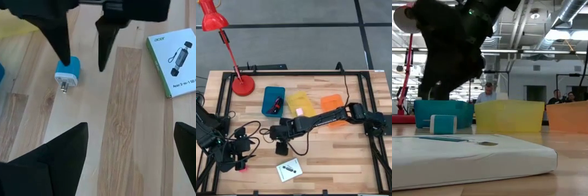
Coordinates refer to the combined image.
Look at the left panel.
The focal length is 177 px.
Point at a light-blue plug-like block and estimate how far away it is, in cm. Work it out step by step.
Position in the image: (67, 73)
Opposite edges: (54, 74), (79, 74)
Apparent size = 79 - 54 = 25 px
Real size ≈ 3.9 cm
Depth = focal length · real size / apparent size = 177 · 3.9 / 25 = 27.6 cm
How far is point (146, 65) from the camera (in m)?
0.314
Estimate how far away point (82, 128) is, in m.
0.094
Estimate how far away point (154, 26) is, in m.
0.347
